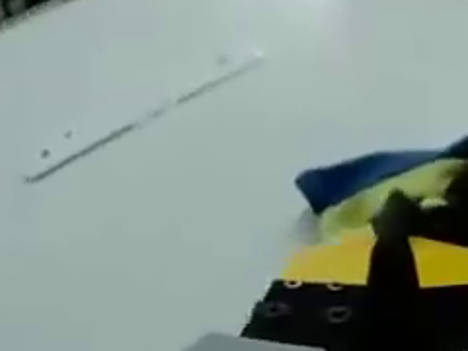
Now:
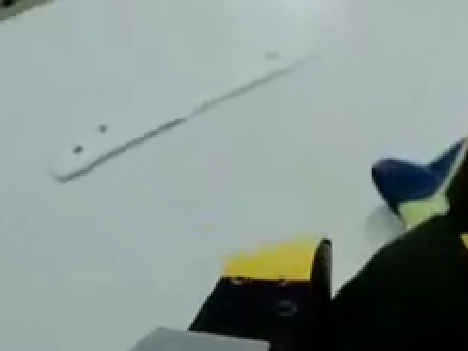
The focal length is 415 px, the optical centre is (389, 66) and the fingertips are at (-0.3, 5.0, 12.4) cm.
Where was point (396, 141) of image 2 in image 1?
[333, 145]
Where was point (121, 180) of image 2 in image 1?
[84, 181]
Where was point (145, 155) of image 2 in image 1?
[102, 156]
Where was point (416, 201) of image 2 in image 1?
[339, 206]
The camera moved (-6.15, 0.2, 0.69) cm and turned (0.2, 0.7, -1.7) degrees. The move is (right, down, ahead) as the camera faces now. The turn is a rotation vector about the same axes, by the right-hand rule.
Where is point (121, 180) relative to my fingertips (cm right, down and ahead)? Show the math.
Same point in image 1: (84, 181)
Lens distortion: too large to triangulate
Estimated depth ~ 25.8 cm
Right of the camera ~ -20.3 cm
Down from the camera ~ 8.6 cm
Offset = (right, down, depth) - fingertips = (-20.3, 8.6, 25.8) - (-0.3, 5.0, 12.4) = (-20.0, 3.6, 13.4) cm
Between the fingers? no
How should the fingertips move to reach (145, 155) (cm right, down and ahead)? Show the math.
Same point in image 1: (102, 156)
Lens distortion: too large to triangulate
Estimated depth ~ 28.6 cm
Right of the camera ~ -19.6 cm
Down from the camera ~ 7.1 cm
Offset = (right, down, depth) - fingertips = (-19.6, 7.1, 28.6) - (-0.3, 5.0, 12.4) = (-19.3, 2.1, 16.2) cm
Between the fingers? no
